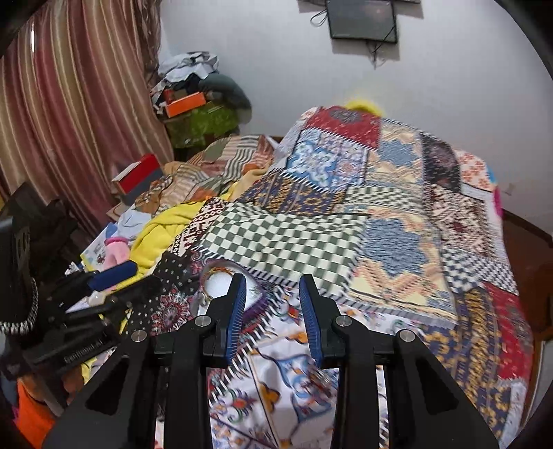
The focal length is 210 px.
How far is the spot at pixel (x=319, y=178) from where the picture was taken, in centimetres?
It's 52.1 cm away.
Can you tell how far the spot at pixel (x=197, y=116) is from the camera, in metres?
I'd estimate 1.280 m.
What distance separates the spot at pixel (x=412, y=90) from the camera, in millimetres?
Estimated at 855 mm.
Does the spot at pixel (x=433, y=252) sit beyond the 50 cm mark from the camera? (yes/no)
no
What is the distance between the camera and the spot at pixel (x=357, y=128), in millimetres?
579 mm.
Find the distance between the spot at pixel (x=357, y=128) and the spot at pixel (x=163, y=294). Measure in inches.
That's roughly 26.7 in.
